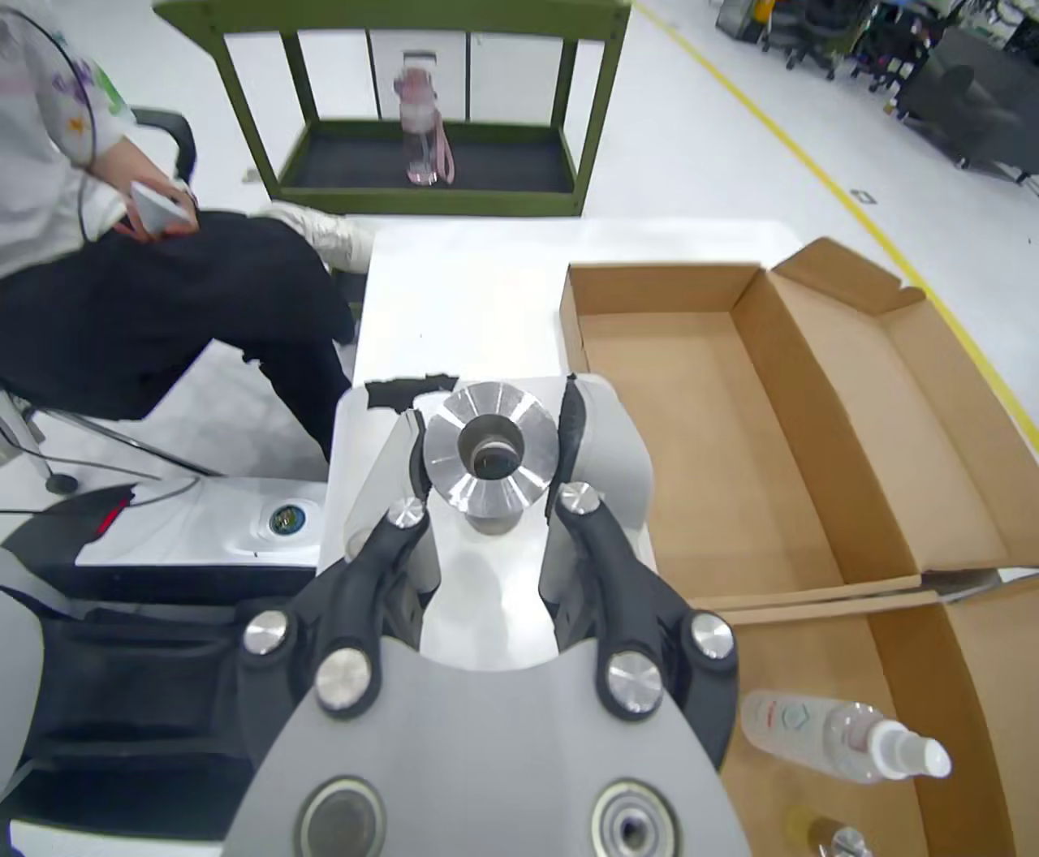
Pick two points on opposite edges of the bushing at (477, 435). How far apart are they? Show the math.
Actual span ≈ 3.8 cm
Edge pixels: (442, 402), (540, 496)
Apparent span = √((540 - 442)² + (496 - 402)²) = 136 px
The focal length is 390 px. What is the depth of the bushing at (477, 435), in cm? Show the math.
Depth = focal length × actual span / apparent span = 390 × 3.8 / 136 = 10.9 cm
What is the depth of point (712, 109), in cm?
206.3
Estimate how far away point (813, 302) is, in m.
0.39
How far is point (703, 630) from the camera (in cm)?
6.7
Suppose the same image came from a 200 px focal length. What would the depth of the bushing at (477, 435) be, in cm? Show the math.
Depth = focal length × actual span / apparent span = 200 × 3.8 / 136 = 5.6 cm
